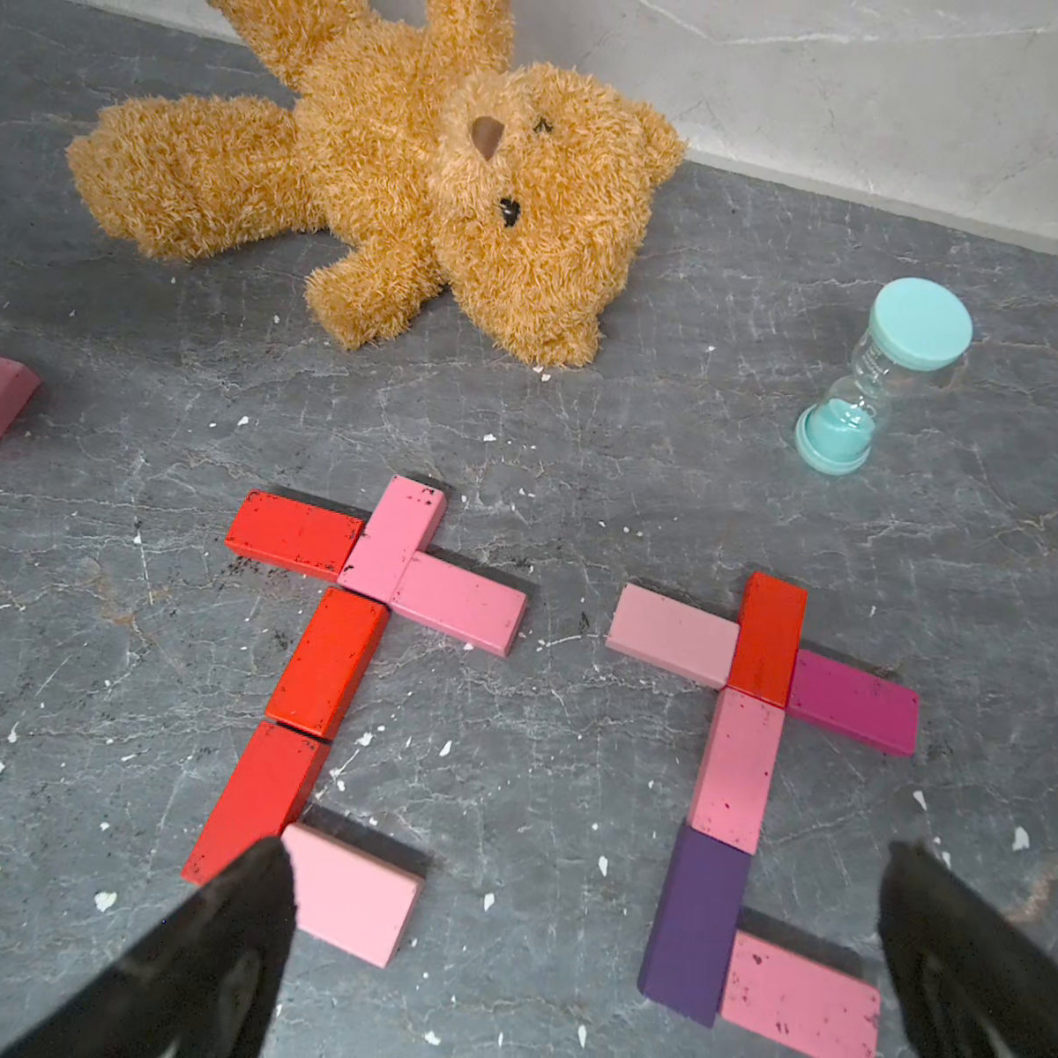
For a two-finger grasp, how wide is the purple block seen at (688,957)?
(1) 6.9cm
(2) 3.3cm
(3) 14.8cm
2
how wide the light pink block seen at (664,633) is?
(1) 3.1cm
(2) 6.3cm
1
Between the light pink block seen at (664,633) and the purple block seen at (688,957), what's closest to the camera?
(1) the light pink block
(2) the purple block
2
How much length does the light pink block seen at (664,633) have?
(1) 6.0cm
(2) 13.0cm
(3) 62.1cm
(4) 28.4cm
1
